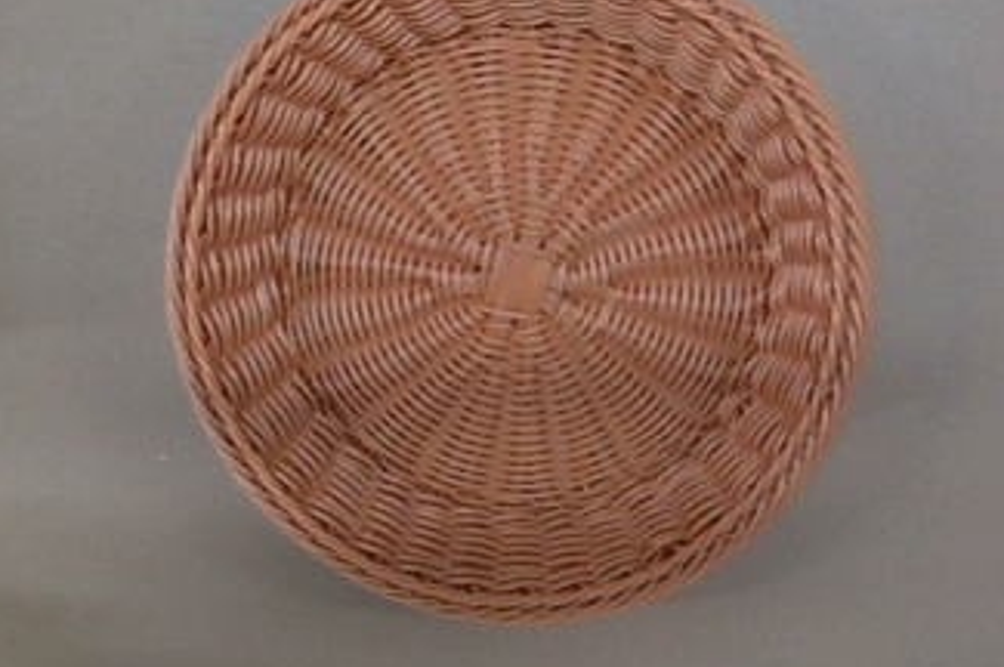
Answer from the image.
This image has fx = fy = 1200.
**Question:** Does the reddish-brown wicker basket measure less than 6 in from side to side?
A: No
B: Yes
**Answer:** A

